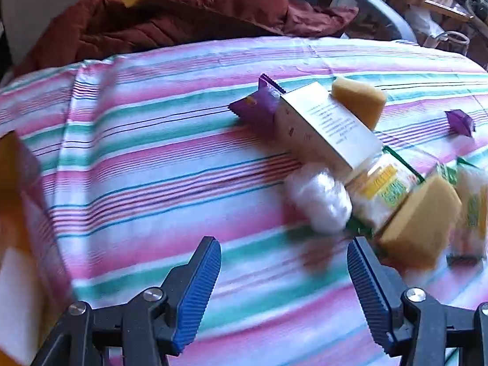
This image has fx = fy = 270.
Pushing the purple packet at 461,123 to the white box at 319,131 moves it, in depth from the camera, closer
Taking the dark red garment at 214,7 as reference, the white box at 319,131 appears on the right side in the photo.
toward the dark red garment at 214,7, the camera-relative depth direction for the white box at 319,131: farther
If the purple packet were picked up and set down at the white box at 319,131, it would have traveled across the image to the left.
